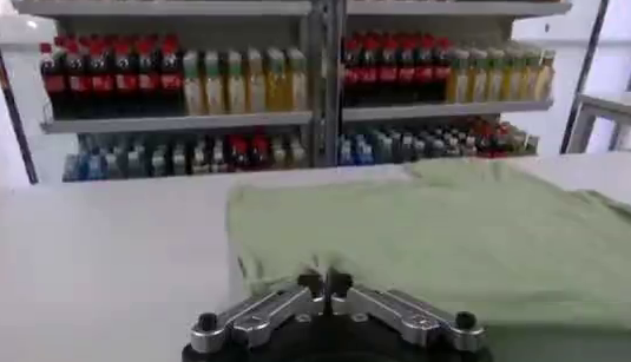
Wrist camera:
1. does the spot at (43,71) sit further than 6.3 feet away from the lens
No
2. does the spot at (329,209) sit further than 4 feet away from the lens
No
3. does the shirt at (453,239) sit further than 1 foot away from the lens
Yes
